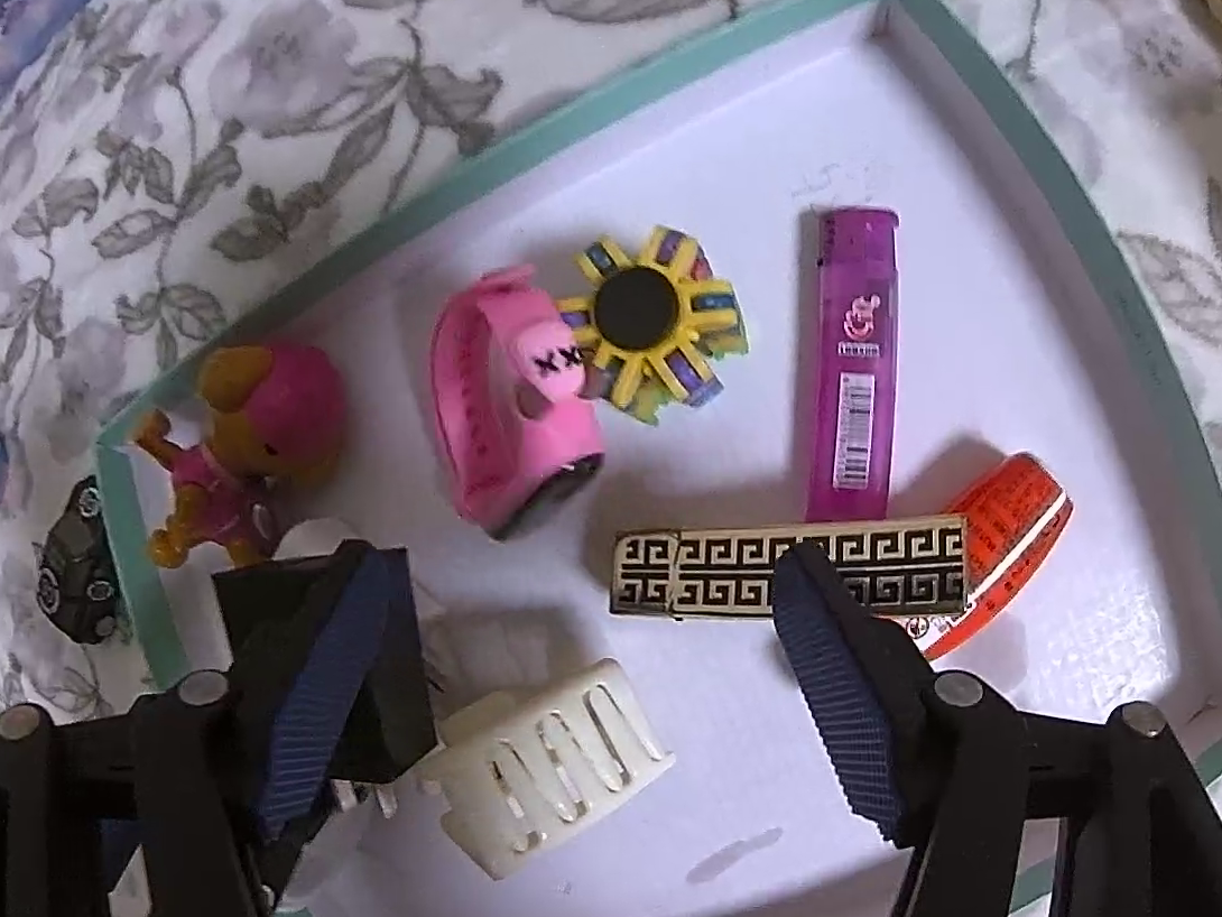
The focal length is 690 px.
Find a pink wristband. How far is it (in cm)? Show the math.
Position in the image: (511, 408)
Edges: (475, 280), (537, 509)
Span in pixels = √((537 − 475)² + (509 − 280)²) = 237 px
True span ≈ 5.0 cm
Distance from the camera = focal length × true span ÷ span in pixels = 690 × 5.0 ÷ 237 = 14.6 cm
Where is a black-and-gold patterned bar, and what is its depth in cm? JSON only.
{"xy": [731, 574], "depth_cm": 14.1}
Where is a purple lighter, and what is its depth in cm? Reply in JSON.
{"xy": [855, 363], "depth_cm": 15.1}
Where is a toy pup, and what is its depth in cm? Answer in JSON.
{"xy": [253, 447], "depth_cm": 16.8}
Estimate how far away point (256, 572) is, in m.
0.136
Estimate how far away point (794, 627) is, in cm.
10.0
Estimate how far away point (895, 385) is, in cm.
15.0
